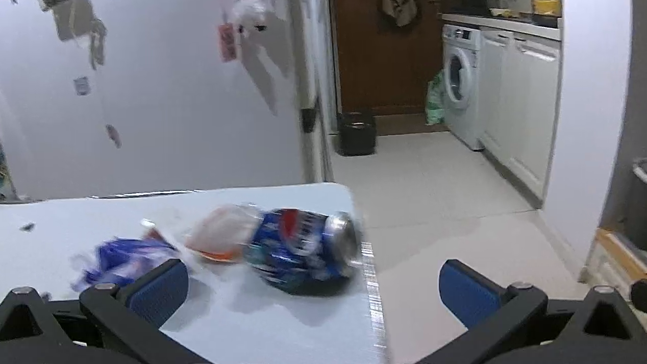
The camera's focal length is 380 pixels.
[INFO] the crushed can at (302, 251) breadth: 110 millimeters.
